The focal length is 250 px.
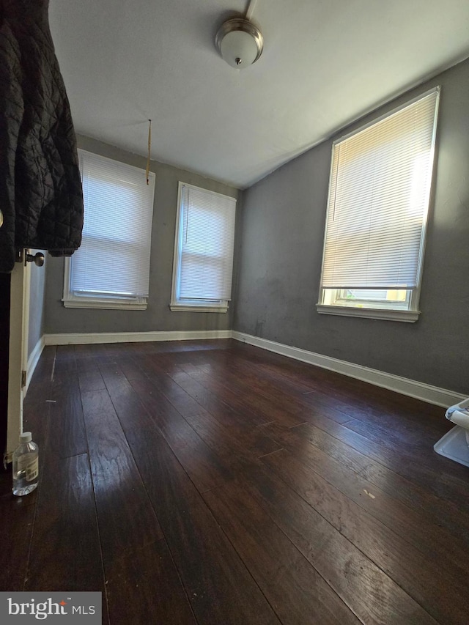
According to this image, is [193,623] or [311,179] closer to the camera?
[193,623]

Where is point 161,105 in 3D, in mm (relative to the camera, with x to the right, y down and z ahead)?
(-663, -1878, 2275)

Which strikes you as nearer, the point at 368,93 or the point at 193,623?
the point at 193,623

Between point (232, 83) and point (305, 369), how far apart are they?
255 cm

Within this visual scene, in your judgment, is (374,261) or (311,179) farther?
(311,179)

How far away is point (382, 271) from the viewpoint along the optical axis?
2117 mm

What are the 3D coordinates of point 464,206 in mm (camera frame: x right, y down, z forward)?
(1557, -720, 1697)

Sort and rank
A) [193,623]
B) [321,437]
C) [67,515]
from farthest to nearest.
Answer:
[321,437]
[67,515]
[193,623]

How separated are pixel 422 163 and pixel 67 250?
2.45 m

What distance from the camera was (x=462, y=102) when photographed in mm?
1710

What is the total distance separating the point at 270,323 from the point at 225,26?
2674 mm

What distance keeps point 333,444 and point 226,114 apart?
2.79 m

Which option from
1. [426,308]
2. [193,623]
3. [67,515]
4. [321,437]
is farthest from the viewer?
[426,308]

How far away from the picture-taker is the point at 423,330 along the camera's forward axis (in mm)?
1868

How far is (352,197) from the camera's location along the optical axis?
238 centimetres

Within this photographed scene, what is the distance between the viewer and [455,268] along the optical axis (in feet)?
5.66

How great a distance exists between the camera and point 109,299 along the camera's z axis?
3.09 meters

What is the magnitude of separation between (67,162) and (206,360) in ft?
6.80

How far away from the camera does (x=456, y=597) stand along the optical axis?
59 centimetres

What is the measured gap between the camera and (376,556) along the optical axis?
678 millimetres

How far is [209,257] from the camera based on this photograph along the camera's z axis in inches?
146

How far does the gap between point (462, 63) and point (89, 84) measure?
2793mm

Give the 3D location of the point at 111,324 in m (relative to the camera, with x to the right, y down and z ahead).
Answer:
(-1.55, 0.15, 3.13)
